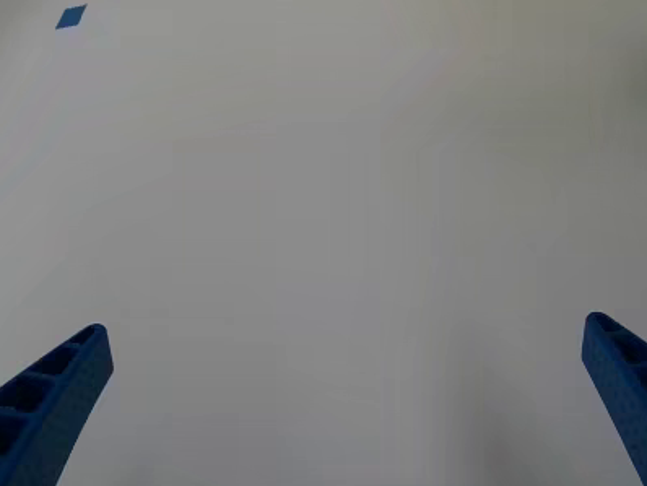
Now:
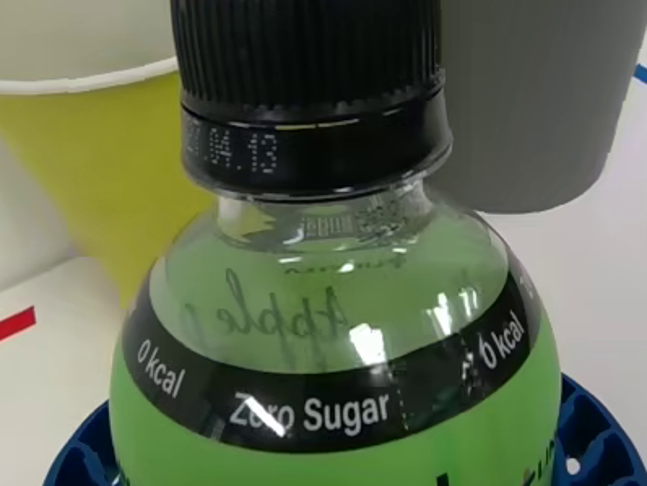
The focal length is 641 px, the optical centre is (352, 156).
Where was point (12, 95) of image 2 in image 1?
out of view
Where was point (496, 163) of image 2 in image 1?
out of view
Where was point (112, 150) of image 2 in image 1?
out of view
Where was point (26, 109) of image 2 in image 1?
out of view
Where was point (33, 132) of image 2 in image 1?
out of view
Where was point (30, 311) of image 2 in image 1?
out of view
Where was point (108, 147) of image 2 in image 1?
out of view
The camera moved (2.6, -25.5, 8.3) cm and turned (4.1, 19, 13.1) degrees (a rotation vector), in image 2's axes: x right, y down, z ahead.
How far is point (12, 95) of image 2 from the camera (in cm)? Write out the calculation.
Match in image 1: out of view, so can't triangulate
Estimated depth ≈ 24.4 cm
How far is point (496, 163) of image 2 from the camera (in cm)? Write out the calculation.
Match in image 1: out of view, so can't triangulate
Estimated depth ≈ 44.3 cm
